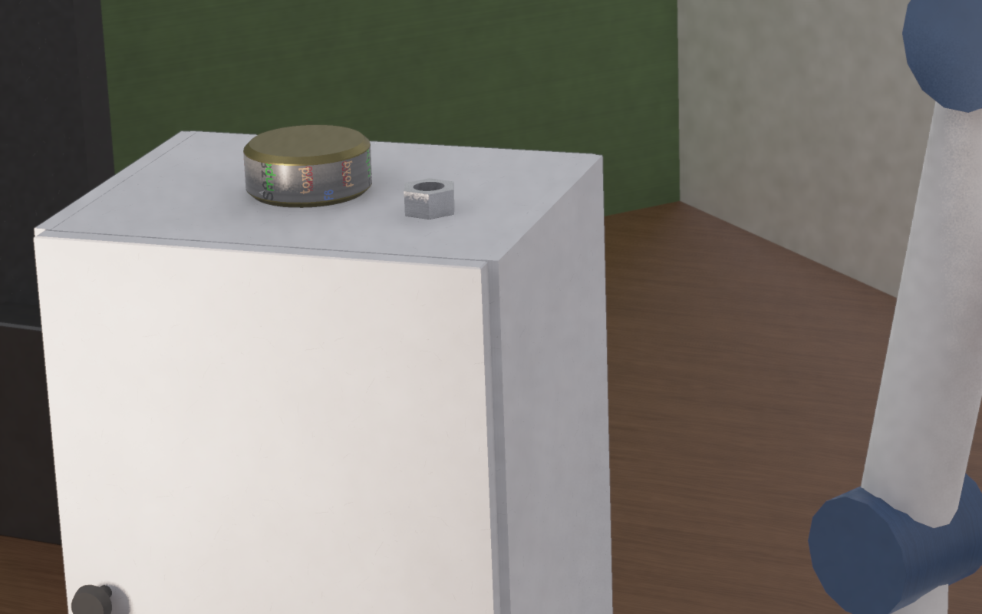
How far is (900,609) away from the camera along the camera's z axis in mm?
2060

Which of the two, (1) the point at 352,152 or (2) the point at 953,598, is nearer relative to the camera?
(1) the point at 352,152

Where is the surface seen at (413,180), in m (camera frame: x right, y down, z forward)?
(-0.053, -0.086, 1.899)

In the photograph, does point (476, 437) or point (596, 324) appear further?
point (596, 324)

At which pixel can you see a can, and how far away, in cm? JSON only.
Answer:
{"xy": [308, 166], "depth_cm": 183.5}

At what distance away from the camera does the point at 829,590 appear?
208.9 centimetres

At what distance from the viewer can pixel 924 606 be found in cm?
207.4

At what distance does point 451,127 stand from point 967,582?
1.967 metres

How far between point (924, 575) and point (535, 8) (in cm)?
402.0

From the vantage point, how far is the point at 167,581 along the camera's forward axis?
6.120 feet

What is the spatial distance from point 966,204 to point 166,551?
1.944 ft

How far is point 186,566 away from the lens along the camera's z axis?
185.7 cm

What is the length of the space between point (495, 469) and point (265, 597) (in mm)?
188

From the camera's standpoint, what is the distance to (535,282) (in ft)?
5.929

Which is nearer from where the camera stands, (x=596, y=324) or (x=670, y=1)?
(x=596, y=324)

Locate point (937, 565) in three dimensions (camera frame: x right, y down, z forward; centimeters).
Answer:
(32.6, 18.9, 205.1)

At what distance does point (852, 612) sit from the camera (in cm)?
207.6

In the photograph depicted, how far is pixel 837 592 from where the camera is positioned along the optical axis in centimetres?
208.3
